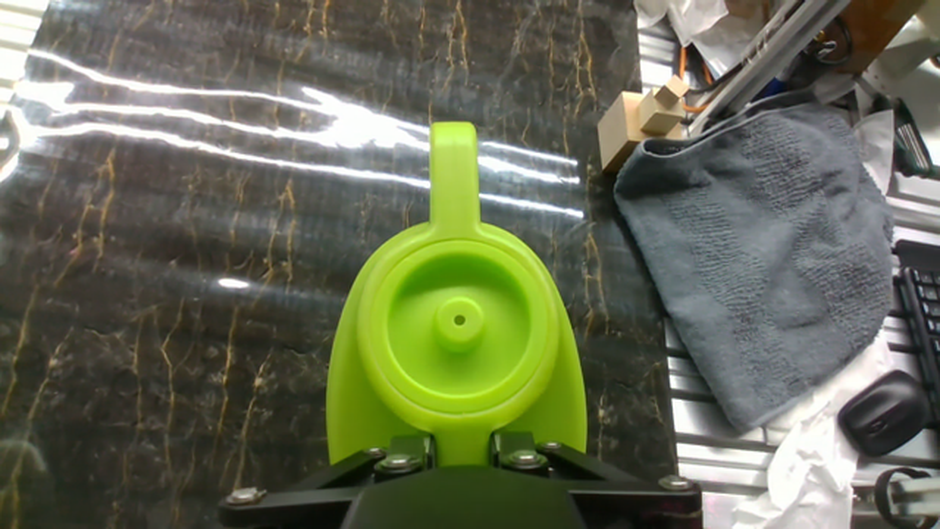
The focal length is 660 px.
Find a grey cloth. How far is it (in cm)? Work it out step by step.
Pixel: (755, 210)
Endpoints: (715, 130), (833, 373)
Apparent size = sqrt((833 - 715)^2 + (373 - 130)^2) = 270 px
True size ≈ 27.1 cm
Depth = focal length * true size / apparent size = 660 * 27.1 / 270 = 66.2 cm
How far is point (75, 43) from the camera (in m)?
0.600
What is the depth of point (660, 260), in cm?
66.1
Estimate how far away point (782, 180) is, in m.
0.730
